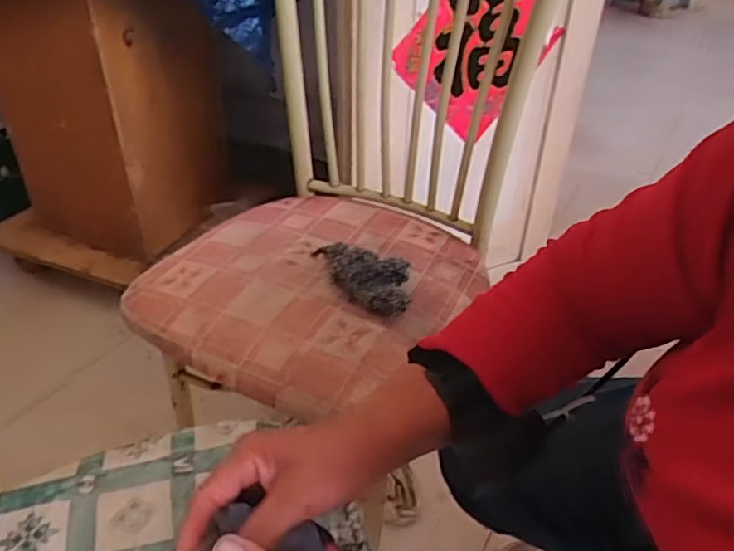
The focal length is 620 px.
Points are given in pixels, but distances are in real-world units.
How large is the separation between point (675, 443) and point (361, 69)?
827 mm

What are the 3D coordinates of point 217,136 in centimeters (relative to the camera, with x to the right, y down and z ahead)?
(-38.9, -36.2, 162.7)

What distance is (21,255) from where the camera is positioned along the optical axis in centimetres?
140.6

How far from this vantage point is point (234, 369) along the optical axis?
2.087 feet

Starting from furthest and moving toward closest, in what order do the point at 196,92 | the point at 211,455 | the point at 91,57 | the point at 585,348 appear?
the point at 196,92, the point at 91,57, the point at 211,455, the point at 585,348

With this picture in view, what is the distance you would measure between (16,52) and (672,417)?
1285mm

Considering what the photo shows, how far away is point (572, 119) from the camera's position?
1300mm

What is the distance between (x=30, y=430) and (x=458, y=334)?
0.883m

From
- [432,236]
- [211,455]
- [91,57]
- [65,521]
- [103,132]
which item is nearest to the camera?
[65,521]

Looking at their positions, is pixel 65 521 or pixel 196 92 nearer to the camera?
pixel 65 521

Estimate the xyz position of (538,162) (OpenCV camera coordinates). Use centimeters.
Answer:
(36.0, -23.7, 130.9)

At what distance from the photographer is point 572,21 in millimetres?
1081

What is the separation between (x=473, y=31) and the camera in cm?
103.1

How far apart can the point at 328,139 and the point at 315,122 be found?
0.207 feet

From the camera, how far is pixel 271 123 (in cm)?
163.1

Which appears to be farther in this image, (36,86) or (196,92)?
(196,92)

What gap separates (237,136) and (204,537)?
1406 mm

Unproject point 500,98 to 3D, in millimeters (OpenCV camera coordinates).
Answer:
(242, -320, 1131)

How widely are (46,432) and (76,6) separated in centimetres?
71.6

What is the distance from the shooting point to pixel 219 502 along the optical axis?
371mm

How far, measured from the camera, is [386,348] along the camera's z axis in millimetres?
647

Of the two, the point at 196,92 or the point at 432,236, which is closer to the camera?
the point at 432,236

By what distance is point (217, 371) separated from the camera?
0.643 meters
